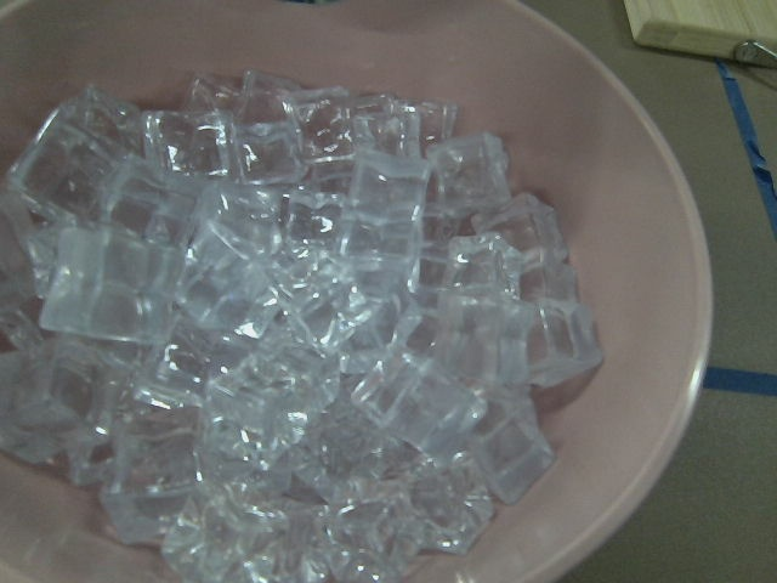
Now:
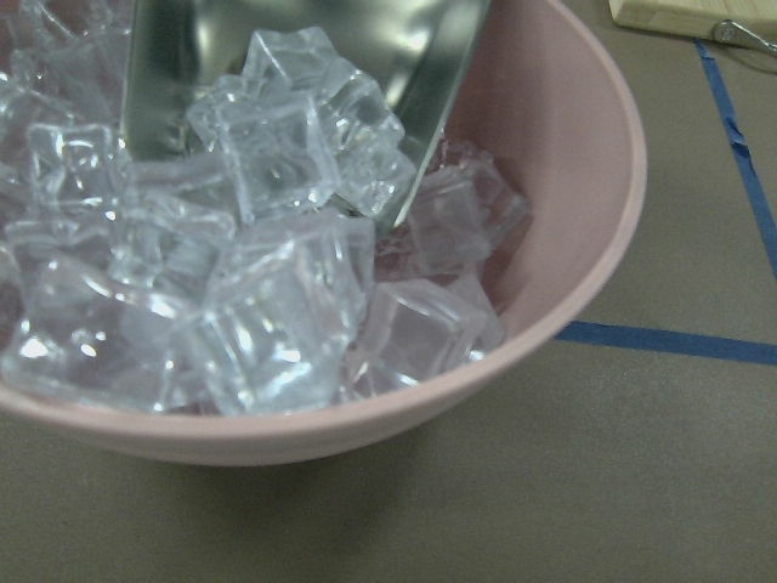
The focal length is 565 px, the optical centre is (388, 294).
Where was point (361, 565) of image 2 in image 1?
out of view
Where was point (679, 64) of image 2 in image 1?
[700, 86]
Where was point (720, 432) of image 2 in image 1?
[747, 469]
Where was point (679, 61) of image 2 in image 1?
[700, 82]
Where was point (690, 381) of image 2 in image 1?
[716, 417]
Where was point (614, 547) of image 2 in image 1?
out of view
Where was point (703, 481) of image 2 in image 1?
[731, 520]
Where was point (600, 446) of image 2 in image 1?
hidden
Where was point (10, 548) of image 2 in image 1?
out of view
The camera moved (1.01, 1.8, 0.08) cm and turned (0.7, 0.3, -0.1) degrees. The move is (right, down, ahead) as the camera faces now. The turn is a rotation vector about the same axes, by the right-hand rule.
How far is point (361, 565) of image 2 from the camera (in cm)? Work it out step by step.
Same point in image 1: out of view, so can't triangulate
Depth by eye ≈ 18.1 cm
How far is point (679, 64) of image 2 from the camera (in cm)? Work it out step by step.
Same point in image 1: (700, 86)
Lens distortion: small
Without the rotation = (700, 86) rotated by (-0.7, -0.3, 0.1) degrees = (695, 95)
Disparity in y = 95 - 64 = 31 px
Pixels from centre = 95 - 294 = -199 px
Depth = (focal length × move down - pixels from centre × move ahead) / disparity = (565 × 1.8 - (-199) × 0.08) / 31 = (1017 - (-15.92)) / 31 = 1032.92 / 31 = 33.3 cm
